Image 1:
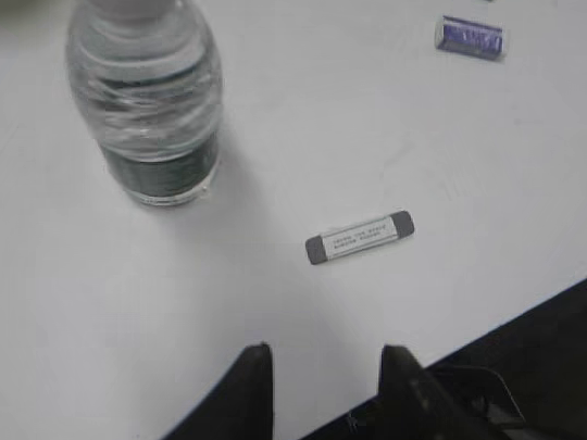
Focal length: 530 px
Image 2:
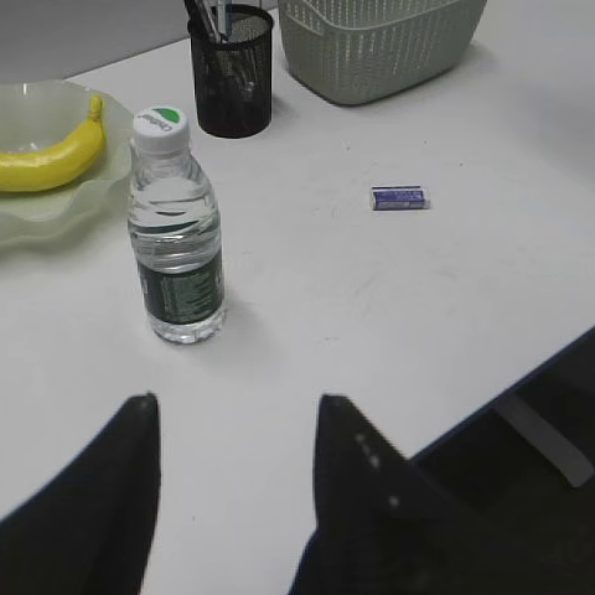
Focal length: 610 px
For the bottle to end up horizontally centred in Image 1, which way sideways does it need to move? right
